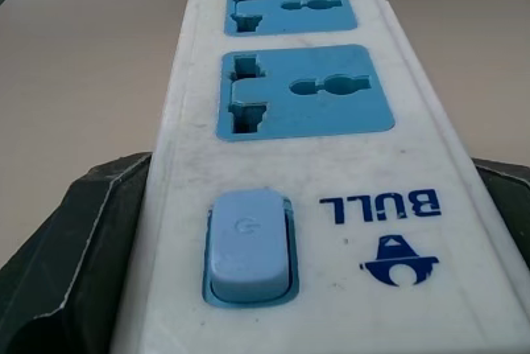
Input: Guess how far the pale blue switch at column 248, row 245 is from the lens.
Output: Seen from the camera, the pale blue switch at column 248, row 245 lies at a depth of 6.7cm.
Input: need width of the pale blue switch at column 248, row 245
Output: The physical width of the pale blue switch at column 248, row 245 comes out to 1.1cm.
